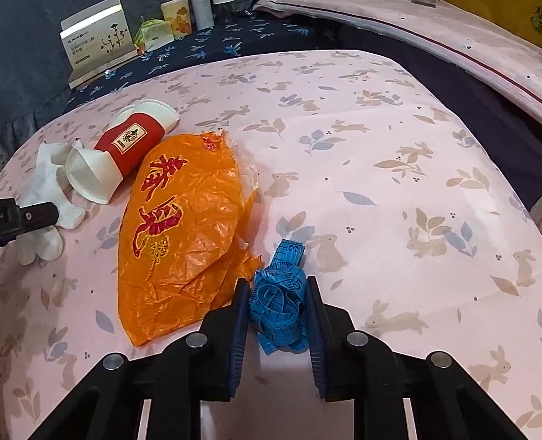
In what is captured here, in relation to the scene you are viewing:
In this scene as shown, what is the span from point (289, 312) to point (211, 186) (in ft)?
0.238

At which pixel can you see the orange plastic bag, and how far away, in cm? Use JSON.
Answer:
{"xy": [182, 232], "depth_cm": 12.5}

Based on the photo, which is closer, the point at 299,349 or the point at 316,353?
the point at 316,353

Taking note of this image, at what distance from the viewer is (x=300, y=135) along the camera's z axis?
0.679 ft

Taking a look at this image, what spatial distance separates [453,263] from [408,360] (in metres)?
0.078

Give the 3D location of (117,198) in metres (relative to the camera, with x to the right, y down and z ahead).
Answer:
(-0.118, -0.017, 0.190)

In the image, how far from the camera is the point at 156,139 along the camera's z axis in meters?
0.197

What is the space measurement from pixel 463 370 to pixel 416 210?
10.8cm

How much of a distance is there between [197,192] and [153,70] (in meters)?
0.514

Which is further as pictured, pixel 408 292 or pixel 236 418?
pixel 408 292

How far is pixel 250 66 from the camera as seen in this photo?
0.318 m

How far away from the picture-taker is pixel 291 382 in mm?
102

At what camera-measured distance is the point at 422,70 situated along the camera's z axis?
1.538 ft

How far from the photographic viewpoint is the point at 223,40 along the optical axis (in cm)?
57.5

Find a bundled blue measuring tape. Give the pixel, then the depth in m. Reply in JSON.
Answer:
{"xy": [283, 299], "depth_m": 0.111}

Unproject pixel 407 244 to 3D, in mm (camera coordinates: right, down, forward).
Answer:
(73, 13, 135)

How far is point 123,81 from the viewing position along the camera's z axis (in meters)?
0.487

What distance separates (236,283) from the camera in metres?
0.116

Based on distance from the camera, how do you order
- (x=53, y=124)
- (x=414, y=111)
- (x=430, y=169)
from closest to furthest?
(x=430, y=169), (x=414, y=111), (x=53, y=124)

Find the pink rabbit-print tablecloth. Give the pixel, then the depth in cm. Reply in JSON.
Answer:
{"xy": [365, 169], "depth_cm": 17.4}
